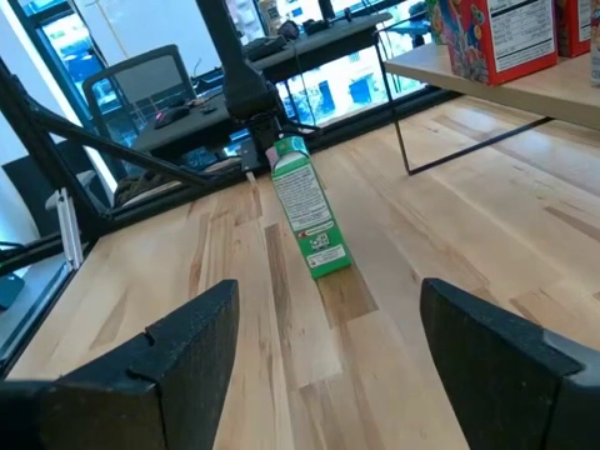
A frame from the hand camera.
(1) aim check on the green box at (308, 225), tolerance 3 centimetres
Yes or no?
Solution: no
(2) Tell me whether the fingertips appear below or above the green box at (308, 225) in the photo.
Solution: below
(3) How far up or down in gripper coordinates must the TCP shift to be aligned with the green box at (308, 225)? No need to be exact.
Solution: 8 centimetres down
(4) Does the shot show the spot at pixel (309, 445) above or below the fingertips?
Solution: below
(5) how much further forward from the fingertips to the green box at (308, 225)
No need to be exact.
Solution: 26 centimetres
